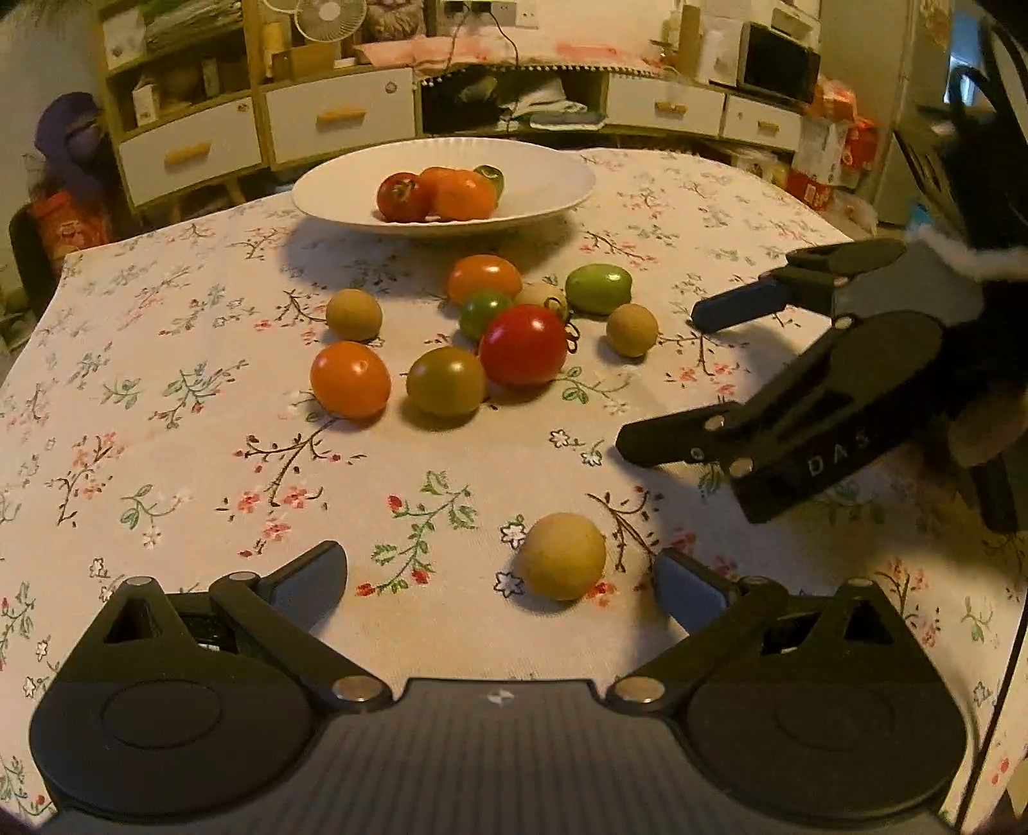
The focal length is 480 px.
Turn the image upside down: which of the black linkage or the lone tan round fruit seen at (562, 555) would now appear lower?
(A) the black linkage
(B) the lone tan round fruit
=> A
Shove the lone tan round fruit seen at (562, 555) away from the black linkage: does it go right or left in this picture?
(A) left
(B) right
=> A
In 'from the camera, the black linkage is on the ___ of the lone tan round fruit seen at (562, 555)', which option is correct, left or right?
(A) left
(B) right
=> B
If the picture were mirrored top-to-bottom, would the lone tan round fruit seen at (562, 555) then sit nearer the bottom edge than the black linkage?
(A) no
(B) yes
=> A
